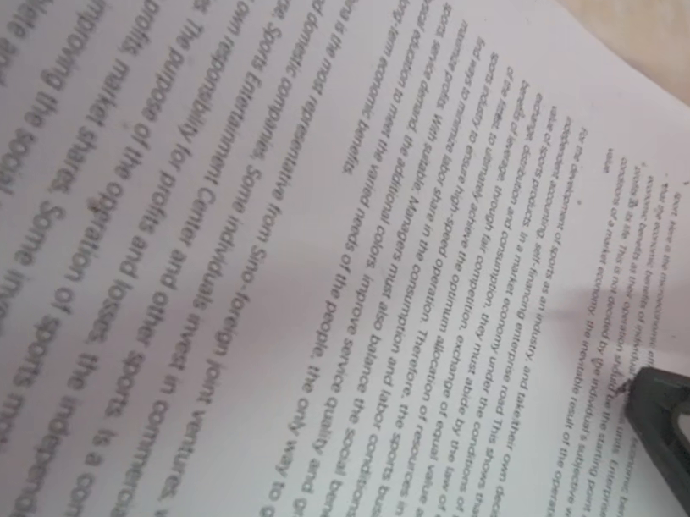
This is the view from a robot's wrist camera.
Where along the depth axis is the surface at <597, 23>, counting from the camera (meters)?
0.213 m
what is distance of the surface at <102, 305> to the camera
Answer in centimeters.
10.1 cm
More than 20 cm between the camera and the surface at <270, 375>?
No
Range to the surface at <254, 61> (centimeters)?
12.3 cm
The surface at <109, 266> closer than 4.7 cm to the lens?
No
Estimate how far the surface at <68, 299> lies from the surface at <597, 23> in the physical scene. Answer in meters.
0.202 m
